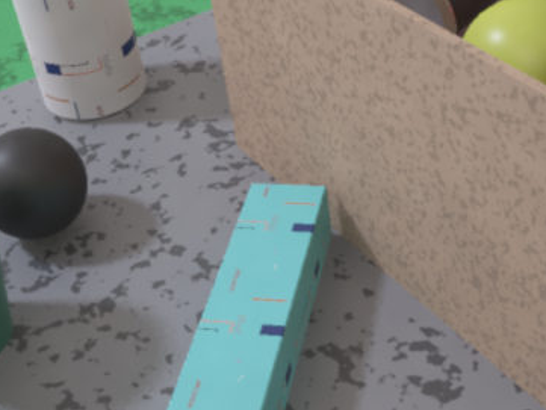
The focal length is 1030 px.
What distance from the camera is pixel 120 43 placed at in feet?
2.304

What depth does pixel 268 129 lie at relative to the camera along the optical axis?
2.050ft

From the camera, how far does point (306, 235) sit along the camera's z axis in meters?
0.547

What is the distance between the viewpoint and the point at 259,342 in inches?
19.27

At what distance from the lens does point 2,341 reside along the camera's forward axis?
0.556m

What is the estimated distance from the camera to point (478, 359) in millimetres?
512

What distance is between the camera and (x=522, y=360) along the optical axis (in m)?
0.482
